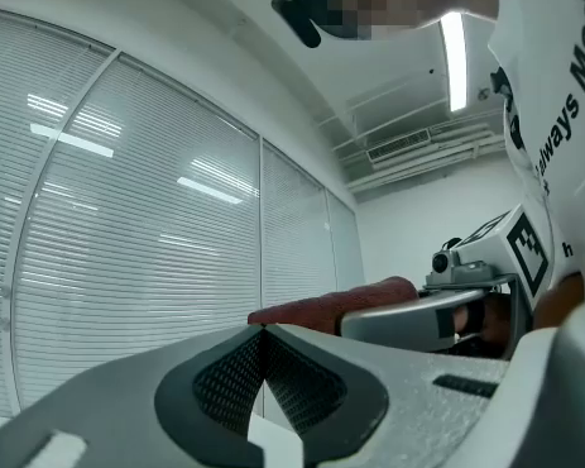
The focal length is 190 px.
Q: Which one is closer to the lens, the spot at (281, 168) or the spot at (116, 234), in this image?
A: The spot at (116, 234), I think.
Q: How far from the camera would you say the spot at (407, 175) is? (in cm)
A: It's about 261 centimeters away.
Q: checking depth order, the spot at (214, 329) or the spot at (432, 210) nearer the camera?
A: The nearer one is the spot at (214, 329).
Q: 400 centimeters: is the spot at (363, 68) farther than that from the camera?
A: No
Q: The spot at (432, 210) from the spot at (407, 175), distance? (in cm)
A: About 68 centimeters apart.
